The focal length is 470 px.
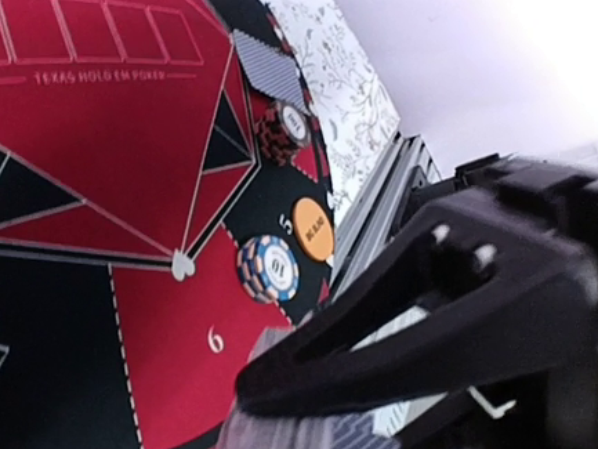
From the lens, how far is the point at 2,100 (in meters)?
0.175

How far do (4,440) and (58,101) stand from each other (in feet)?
0.507

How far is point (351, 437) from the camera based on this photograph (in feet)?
0.318

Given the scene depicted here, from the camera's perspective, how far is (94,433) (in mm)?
165

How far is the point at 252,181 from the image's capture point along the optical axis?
313 millimetres

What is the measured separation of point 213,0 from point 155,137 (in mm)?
172

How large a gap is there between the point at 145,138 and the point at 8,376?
145mm

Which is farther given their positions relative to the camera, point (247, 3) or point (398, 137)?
point (398, 137)

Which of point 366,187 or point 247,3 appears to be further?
point 366,187

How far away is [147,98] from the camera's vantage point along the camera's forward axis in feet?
0.834

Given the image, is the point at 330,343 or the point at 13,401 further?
the point at 13,401

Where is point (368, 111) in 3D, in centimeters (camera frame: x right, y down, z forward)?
(8.7, -14.1, 57.5)

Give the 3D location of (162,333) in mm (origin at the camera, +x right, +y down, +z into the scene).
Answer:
(-64, 51, 212)

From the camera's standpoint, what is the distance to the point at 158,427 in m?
0.191

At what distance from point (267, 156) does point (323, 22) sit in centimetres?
31.3

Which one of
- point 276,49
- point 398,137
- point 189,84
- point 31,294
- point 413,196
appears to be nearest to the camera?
point 31,294

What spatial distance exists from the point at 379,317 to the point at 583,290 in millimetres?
54

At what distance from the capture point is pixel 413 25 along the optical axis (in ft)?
2.219

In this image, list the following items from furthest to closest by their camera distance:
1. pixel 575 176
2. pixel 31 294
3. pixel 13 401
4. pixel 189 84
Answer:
pixel 189 84 → pixel 31 294 → pixel 13 401 → pixel 575 176

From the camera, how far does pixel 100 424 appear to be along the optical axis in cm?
16.8

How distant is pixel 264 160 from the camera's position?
334 mm

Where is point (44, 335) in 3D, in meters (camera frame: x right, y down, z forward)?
(-0.099, 0.043, 0.162)
